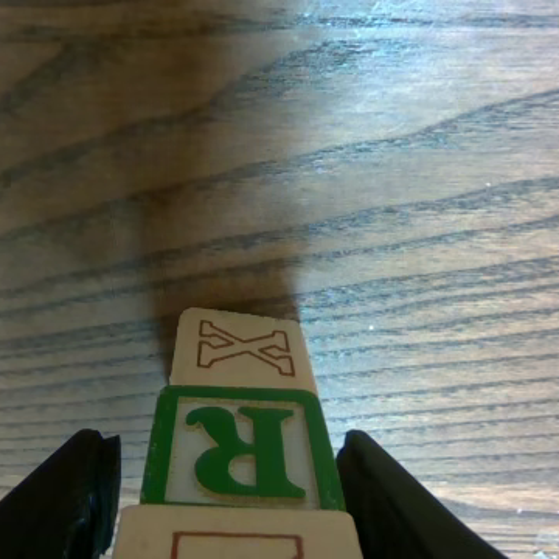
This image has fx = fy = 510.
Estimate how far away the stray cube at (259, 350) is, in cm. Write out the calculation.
Real span ≈ 2.8 cm
Edges: (176, 345), (306, 353)
Apparent span = √((306 − 176)² + (353 − 345)²) = 130 px
Distance = focal length × real span / apparent span = 510 × 2.8 / 130 = 11.0 cm
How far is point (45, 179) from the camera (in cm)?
10.9
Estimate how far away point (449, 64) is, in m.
0.096
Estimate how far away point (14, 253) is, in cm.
11.7
